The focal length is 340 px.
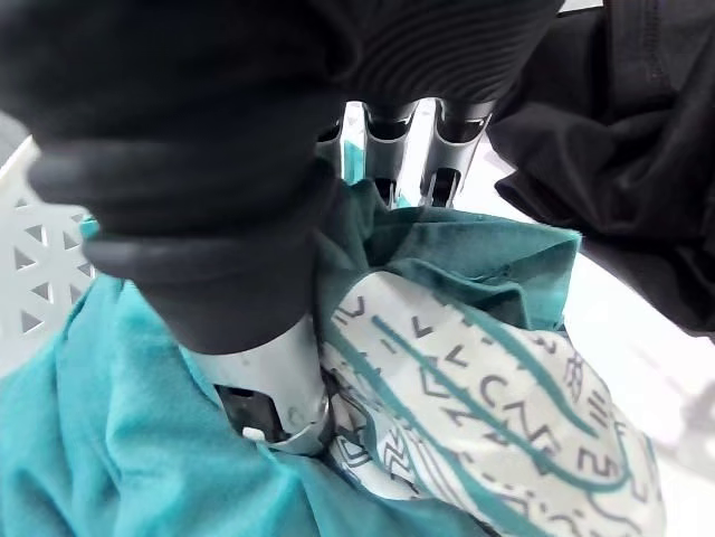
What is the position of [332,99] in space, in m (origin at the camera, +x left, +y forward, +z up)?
(0.002, 0.053, 0.029)

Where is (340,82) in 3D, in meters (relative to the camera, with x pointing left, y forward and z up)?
(0.001, 0.054, 0.032)

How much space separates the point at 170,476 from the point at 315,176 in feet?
0.270

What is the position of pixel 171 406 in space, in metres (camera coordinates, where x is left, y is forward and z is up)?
(0.047, 0.090, -0.033)

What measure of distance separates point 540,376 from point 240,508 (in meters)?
0.077

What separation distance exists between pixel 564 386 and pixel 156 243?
0.081 meters

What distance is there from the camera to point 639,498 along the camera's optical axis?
0.205 feet

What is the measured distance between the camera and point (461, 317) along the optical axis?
0.247 feet

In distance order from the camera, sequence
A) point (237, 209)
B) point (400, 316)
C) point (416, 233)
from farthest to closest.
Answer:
point (416, 233), point (400, 316), point (237, 209)

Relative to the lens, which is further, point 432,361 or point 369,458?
point 369,458

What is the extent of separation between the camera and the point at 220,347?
66 mm

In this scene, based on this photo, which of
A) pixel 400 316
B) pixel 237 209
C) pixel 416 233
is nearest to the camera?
pixel 237 209

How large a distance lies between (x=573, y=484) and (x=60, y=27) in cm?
10.0

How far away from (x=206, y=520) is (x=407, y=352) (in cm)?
6.5

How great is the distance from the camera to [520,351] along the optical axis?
0.238ft

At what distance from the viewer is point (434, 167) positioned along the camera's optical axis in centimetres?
12.4

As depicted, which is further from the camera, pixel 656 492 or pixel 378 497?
pixel 378 497

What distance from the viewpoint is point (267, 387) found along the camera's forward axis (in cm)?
7.3

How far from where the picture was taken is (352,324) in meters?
0.075

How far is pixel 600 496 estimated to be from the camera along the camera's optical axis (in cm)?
6.2

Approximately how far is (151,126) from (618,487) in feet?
0.320

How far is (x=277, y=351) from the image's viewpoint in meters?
0.069

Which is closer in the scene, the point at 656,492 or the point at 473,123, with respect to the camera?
the point at 656,492
